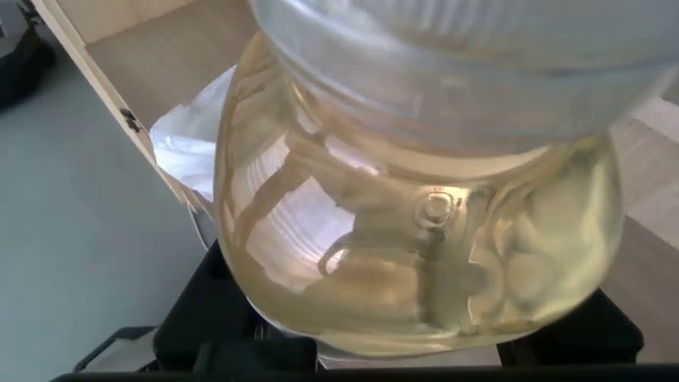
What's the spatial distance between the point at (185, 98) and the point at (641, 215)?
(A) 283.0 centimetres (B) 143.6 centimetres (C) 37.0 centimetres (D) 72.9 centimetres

D

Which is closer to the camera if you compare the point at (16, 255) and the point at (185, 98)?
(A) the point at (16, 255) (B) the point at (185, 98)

B

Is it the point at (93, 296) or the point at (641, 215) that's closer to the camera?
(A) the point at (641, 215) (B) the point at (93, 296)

A

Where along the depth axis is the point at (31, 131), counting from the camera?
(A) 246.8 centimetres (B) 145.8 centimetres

B

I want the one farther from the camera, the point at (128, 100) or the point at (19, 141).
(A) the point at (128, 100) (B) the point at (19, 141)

B

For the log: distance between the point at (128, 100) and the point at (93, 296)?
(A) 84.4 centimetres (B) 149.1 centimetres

A

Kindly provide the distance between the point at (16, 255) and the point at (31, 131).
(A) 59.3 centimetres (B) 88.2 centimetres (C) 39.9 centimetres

A

